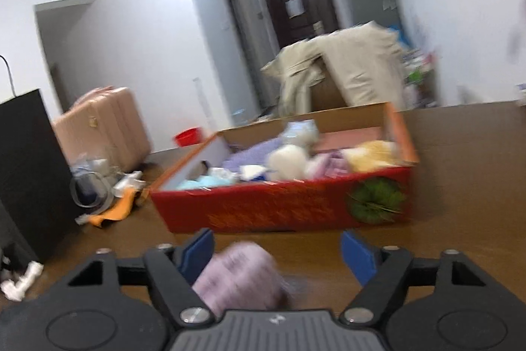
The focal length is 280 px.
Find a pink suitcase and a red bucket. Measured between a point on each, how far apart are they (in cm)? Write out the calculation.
Pink suitcase: pixel (103, 123), depth ≈ 59.5 cm
Red bucket: pixel (191, 136), depth ≈ 296.4 cm
Gap in the image plane ≈ 58.2 cm
Depth gap = 296.4 - 59.5 = 236.9 cm
Distance = √(gap in the image plane² + depth gap²) = √(58.2² + 236.9²) = 243.9 cm
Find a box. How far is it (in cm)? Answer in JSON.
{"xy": [357, 199], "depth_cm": 26.0}
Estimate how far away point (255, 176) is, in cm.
41.5
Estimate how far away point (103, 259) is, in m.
0.076
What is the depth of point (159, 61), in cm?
276.5
